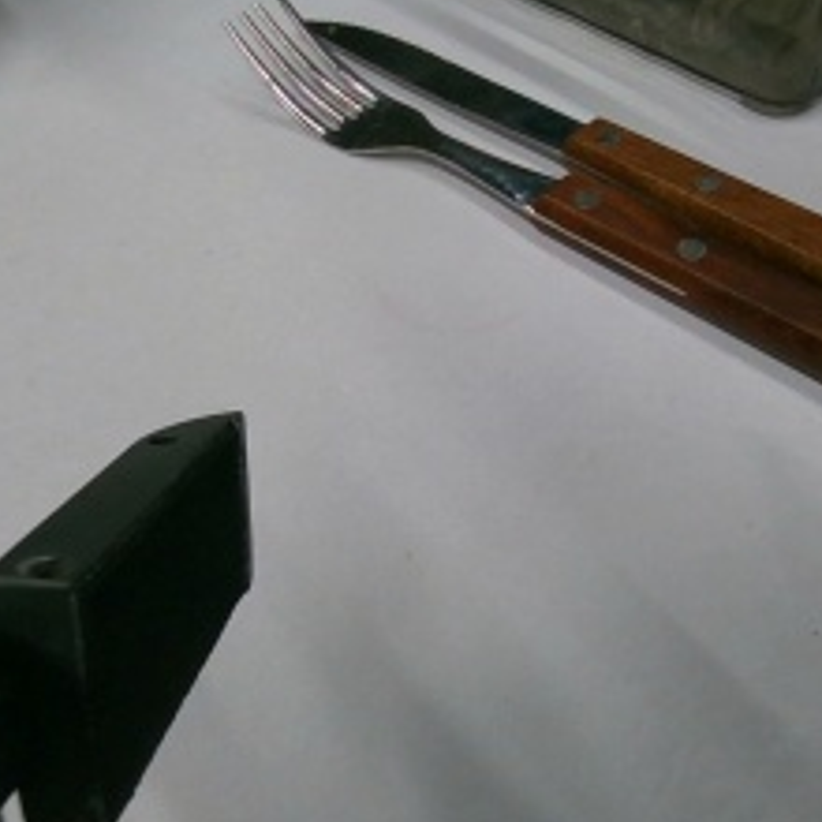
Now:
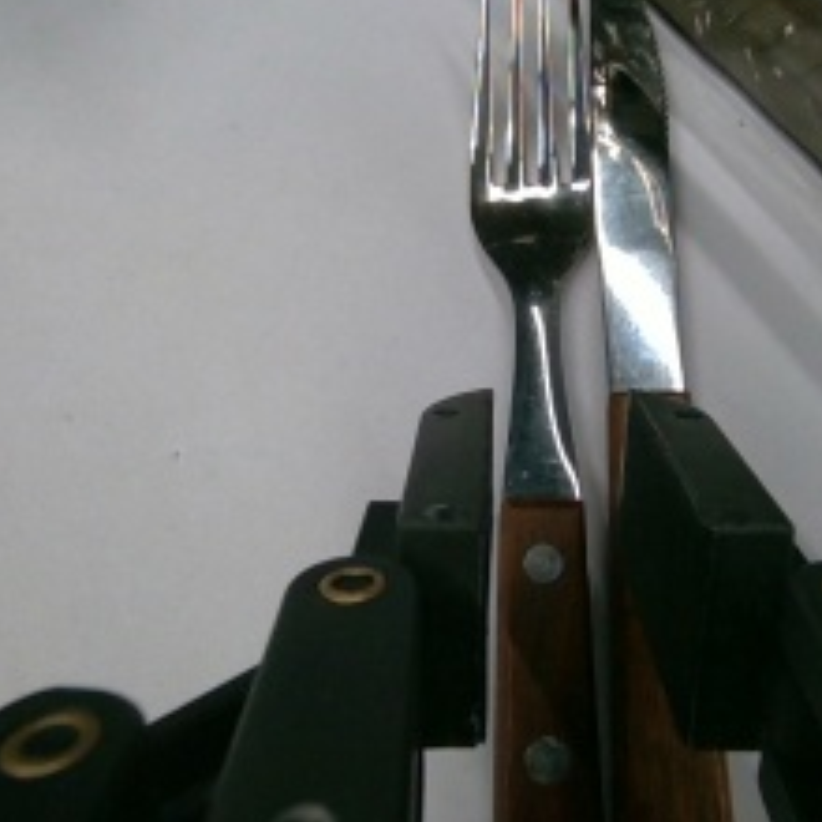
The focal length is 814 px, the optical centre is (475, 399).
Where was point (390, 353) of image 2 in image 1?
[355, 176]
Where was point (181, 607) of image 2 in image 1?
[220, 326]
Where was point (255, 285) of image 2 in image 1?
[249, 156]
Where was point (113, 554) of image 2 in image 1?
[163, 308]
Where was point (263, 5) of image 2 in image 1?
[231, 20]
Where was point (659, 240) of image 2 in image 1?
[533, 93]
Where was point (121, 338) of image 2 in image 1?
[151, 196]
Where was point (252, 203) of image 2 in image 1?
[240, 116]
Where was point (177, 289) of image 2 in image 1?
[190, 166]
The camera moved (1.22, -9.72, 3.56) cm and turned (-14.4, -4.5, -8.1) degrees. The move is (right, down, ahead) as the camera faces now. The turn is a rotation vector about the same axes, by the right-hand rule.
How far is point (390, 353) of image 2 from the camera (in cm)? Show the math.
Match in image 1: (355, 176)
Lens distortion: small
Corrected for the turn = (355, 176) rotated by (14.4, 4.5, 8.1) degrees = (461, -75)
Shift in y = -75 − 353 = -428 px
Pixels from centre = -75 − 399 = -474 px
Depth = (focal length × move down − pixels from centre × move ahead) / shift = (814 × (-9.72) − (-474) × 3.56) / (-428) = (-7912.08 − (-1687.44)) / (-428) = -6224.64 / (-428) = 14.5 cm
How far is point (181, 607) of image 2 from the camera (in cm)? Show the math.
Match in image 1: (220, 326)
Lens distortion: small
Corrected for the turn = (220, 326) rotated by (14.4, 4.5, 8.1) degrees = (304, 82)
Shift in y = 82 − 607 = -525 px
Pixels from centre = 82 − 399 = -317 px
Depth = (focal length × move down − pixels from centre × move ahead) / shift = (814 × (-9.72) − (-317) × 3.56) / (-525) = (-7912.08 − (-1128.52)) / (-525) = -6783.56 / (-525) = 12.9 cm
